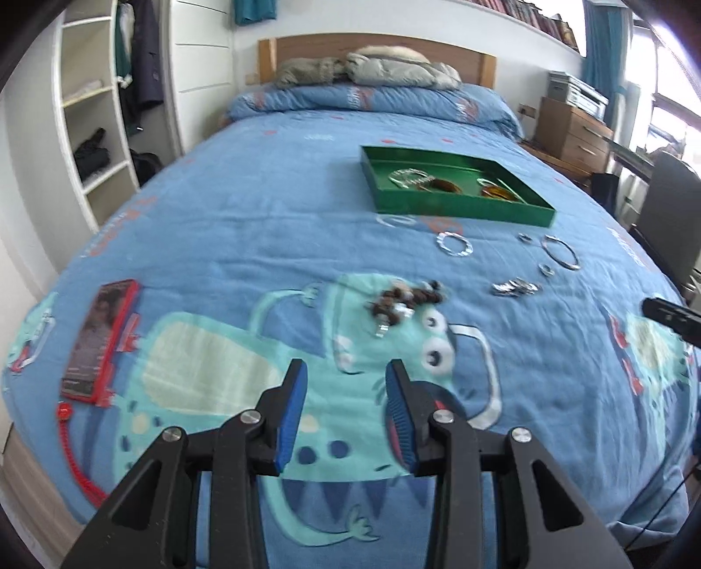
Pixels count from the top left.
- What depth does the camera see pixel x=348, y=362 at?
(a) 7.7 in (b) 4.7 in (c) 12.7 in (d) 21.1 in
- a
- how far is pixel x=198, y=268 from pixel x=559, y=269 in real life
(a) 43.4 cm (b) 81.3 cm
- a
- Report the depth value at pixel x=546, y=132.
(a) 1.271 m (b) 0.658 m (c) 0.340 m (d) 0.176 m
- a
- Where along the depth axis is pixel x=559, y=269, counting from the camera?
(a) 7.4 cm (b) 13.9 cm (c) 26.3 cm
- c
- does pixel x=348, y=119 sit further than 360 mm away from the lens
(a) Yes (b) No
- a
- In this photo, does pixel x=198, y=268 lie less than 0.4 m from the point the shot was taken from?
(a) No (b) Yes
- b
